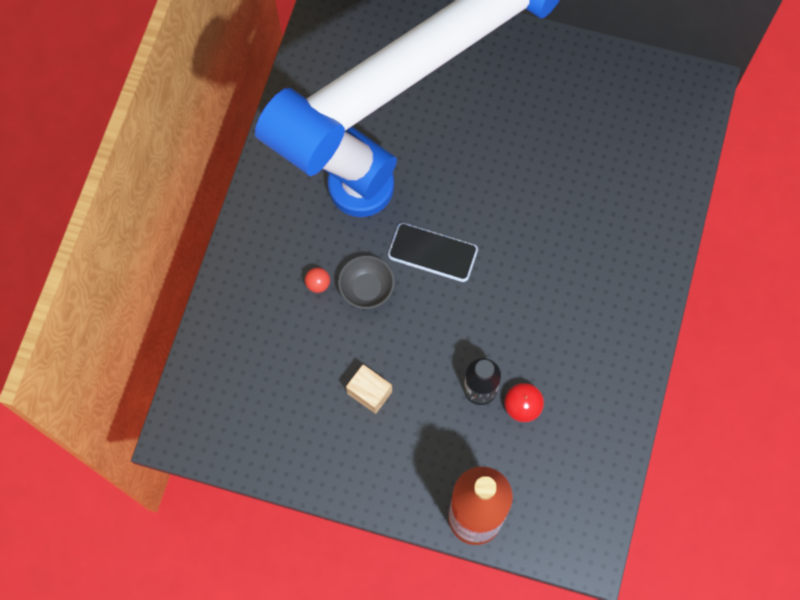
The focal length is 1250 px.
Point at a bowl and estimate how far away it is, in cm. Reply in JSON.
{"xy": [366, 282], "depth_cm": 218.5}
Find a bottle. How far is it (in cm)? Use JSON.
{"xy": [482, 381], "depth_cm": 201.5}
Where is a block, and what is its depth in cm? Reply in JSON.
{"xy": [369, 389], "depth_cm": 207.8}
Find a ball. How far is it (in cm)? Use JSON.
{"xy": [317, 280], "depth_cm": 214.7}
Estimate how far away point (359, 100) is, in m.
1.81
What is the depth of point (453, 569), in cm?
275.1
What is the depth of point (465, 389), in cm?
209.2
